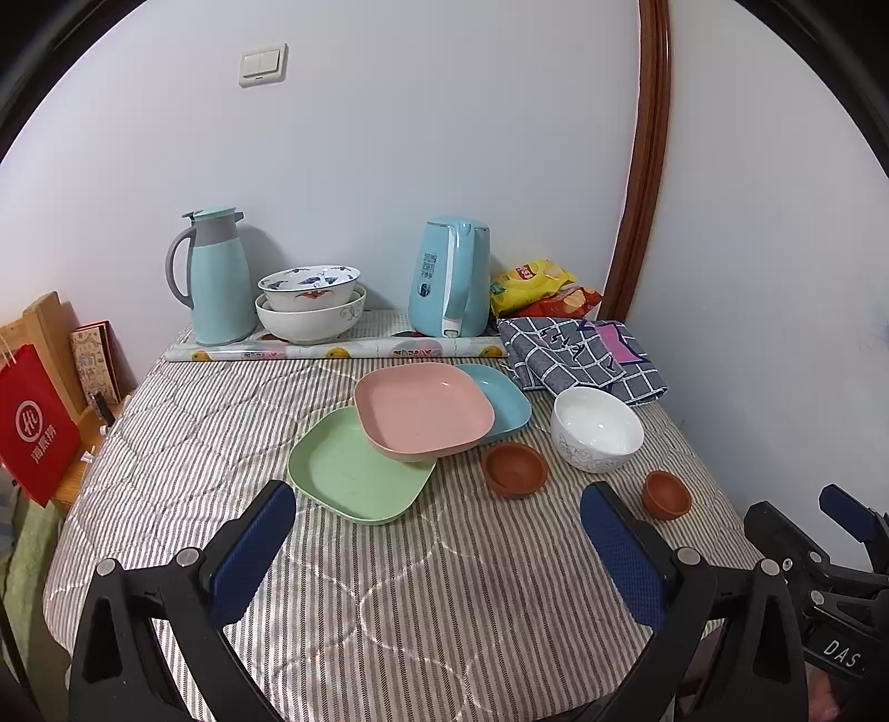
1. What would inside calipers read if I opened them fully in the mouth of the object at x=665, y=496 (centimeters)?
6.4 cm
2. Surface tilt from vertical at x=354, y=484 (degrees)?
86 deg
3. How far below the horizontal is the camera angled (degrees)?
32 deg
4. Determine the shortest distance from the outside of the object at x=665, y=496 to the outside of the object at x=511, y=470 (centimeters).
12.1 cm
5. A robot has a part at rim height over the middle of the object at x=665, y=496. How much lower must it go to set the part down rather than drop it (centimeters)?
1.9 cm
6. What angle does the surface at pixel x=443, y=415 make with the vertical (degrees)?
79 deg
